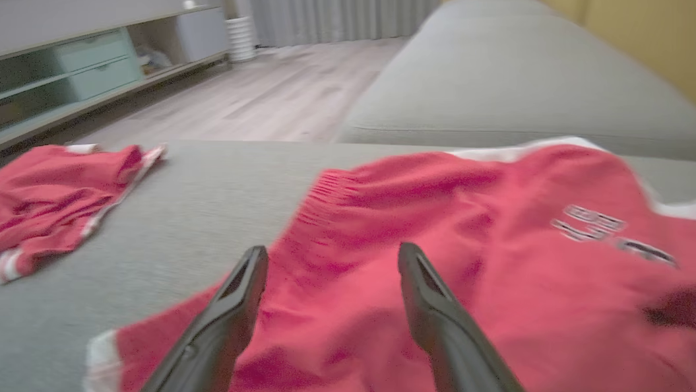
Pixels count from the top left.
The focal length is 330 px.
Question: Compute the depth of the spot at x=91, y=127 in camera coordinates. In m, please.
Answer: About 1.97 metres

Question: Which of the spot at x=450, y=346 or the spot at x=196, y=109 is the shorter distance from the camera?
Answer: The spot at x=450, y=346

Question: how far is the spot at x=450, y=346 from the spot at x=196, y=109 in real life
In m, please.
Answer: About 2.27 metres

